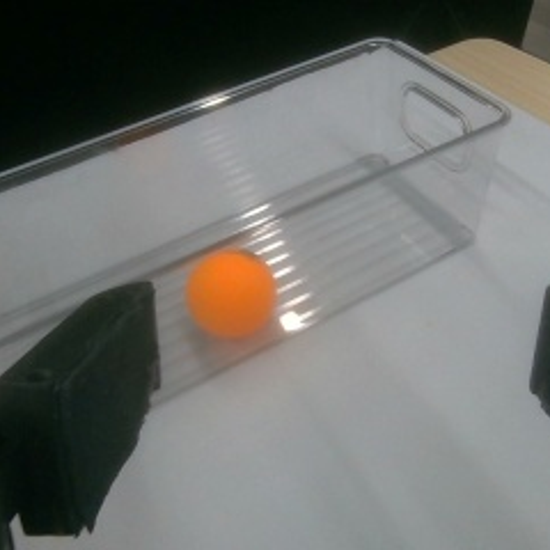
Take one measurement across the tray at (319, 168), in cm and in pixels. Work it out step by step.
Actual span ≈ 12.1 cm
Opposite edges: (128, 126), (217, 369)
Span in the image = sqrt((217 - 128)^2 + (369 - 126)^2) = 259 px
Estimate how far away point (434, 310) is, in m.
0.238
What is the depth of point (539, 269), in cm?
24.8
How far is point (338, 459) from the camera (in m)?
0.196
